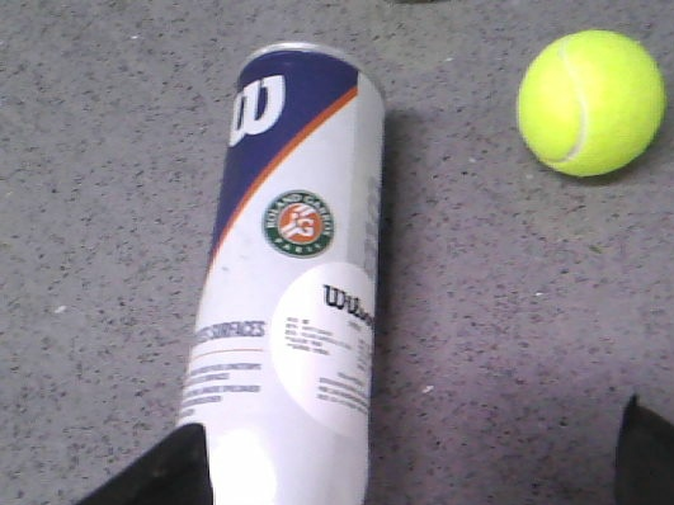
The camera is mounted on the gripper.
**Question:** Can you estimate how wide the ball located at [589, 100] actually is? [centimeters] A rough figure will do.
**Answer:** 6 cm

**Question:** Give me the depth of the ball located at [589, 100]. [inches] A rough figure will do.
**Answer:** 10 in

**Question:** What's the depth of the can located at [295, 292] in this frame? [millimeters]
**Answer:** 224 mm

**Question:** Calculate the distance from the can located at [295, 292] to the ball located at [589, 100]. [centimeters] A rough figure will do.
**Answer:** 15 cm

